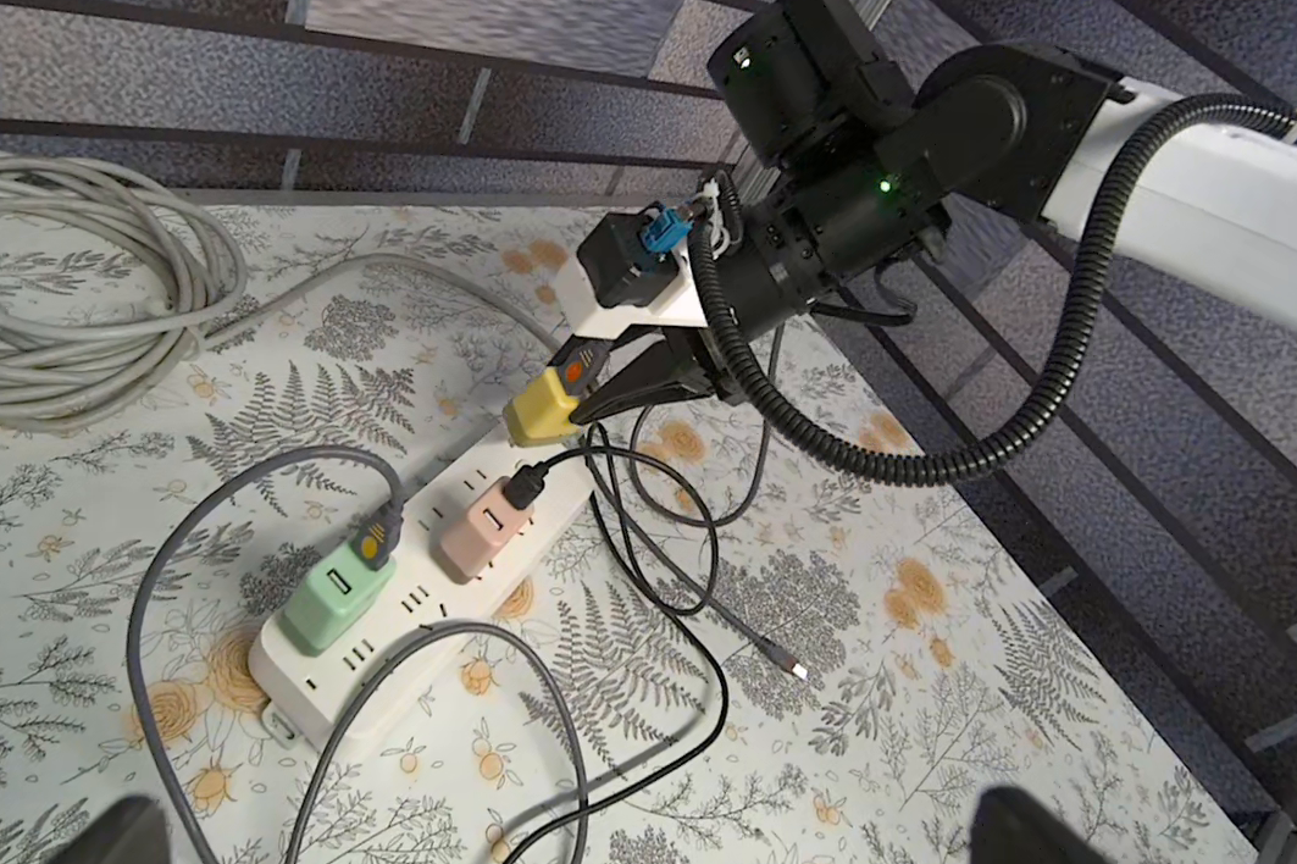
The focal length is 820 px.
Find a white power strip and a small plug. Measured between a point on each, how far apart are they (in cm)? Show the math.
White power strip: pixel (306, 682), depth ~ 38.0 cm
Small plug: pixel (493, 520), depth ~ 42.6 cm
Offset in the image plane ~ 10.3 cm
Depth offset = 42.6 - 38.0 = 4.6 cm
Straight-line distance = sqrt(offset in the image plane**2 + depth offset**2) = sqrt(10.3**2 + 4.6**2) = 11.3 cm
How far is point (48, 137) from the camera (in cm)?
55.3
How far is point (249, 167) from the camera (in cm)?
64.9
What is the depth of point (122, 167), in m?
0.57
